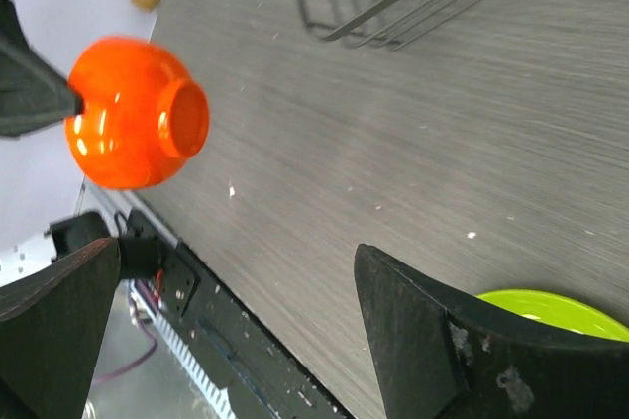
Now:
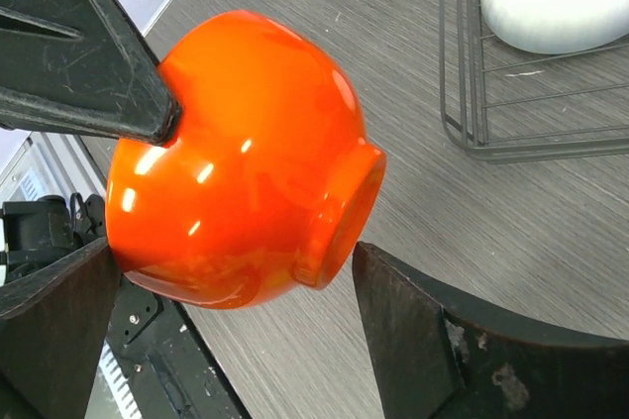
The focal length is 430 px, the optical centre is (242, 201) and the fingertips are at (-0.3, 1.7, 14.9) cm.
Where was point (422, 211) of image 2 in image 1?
[357, 115]
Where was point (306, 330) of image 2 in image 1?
[302, 251]
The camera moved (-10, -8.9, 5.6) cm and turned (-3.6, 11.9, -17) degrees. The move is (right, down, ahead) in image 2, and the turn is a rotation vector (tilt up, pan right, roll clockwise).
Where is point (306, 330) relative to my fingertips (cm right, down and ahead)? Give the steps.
Same point in image 1: (302, 251)
Lens distortion: small
With the camera's turn undone = (302, 251) rotated by (3.6, -11.9, 17) degrees = (200, 226)
Parallax in x = 200 - 306 = -106 px
Pixels from centre = 200 - 242 = -42 px
Depth = (focal length * move right - pixels from centre * move ahead) / parallax = (430 * (-10) - (-42) * 5.6) / (-106) = (-4300 - (-235.2)) / (-106) = -4064.8 / (-106) = 38.3 cm
Right of the camera = (x - centre x) * depth / focal length = (306 - 242) * 38.3 / 430 = 5.7 cm
Down from the camera = (y - centre y) * depth / focal length = (330 - 201) * 38.3 / 430 = 11.5 cm
Offset = (right, down, depth) - fingertips = (5.7, 11.5, 38.3) - (-0.3, 1.7, 14.9) = (6.0, 9.8, 23.4) cm
Between the fingers? no
